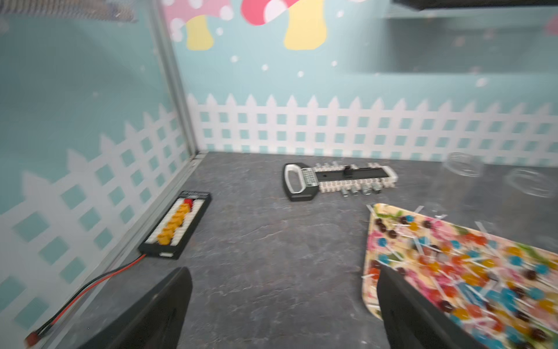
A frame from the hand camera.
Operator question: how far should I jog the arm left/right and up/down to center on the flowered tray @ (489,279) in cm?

right by 30.7, then down by 17.8

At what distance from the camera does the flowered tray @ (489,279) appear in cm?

28.8

